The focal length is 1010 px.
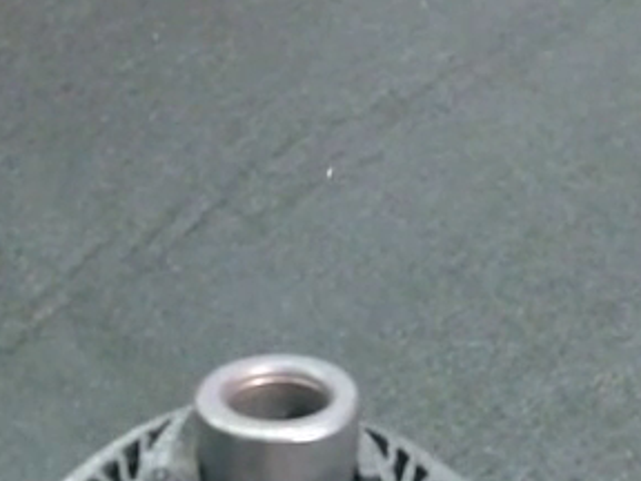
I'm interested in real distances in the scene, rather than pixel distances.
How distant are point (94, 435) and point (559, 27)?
16.5 cm

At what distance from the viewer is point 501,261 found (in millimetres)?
233

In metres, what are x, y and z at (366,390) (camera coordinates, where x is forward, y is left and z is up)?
(0.213, -0.010, -0.032)

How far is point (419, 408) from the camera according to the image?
211mm

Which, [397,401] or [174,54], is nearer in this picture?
[397,401]

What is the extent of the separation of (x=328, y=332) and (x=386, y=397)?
0.066 ft

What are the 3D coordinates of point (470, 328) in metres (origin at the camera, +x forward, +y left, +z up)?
(0.222, -0.033, -0.019)

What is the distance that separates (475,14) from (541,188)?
6.2 centimetres

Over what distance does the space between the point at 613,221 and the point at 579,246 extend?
1.1 centimetres

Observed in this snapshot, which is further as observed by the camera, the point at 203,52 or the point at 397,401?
the point at 203,52

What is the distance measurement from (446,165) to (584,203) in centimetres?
3.4

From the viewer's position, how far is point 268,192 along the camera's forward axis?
245 mm

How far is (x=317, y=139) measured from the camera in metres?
0.26

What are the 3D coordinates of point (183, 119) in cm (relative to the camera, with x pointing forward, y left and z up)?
(26.0, 3.5, 3.1)

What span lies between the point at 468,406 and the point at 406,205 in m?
0.06

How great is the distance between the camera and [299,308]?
8.87 inches

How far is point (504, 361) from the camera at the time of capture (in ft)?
0.71

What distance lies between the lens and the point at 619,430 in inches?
8.18

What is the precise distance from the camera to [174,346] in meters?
0.22

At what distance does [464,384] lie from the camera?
21.4cm
